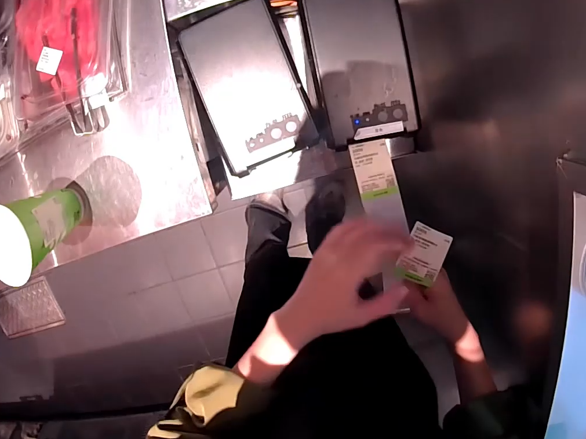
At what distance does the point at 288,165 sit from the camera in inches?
23.08

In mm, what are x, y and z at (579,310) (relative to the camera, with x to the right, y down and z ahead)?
(224, 71, 209)

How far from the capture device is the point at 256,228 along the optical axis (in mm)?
998

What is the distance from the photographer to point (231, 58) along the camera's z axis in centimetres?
35.9

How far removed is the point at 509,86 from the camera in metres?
0.394

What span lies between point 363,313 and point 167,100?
32.4cm

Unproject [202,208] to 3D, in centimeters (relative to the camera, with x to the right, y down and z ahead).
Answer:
(-11.1, -1.4, 43.1)

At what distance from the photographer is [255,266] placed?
2.656 feet

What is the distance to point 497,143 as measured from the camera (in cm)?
43.8

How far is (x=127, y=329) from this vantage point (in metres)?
1.369

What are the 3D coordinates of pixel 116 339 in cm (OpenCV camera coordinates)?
(-79.3, 49.4, 136.7)

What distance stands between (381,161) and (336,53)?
0.140 meters

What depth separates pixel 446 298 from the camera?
1.181 feet

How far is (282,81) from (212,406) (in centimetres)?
34.0

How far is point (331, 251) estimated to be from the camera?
32.9 centimetres
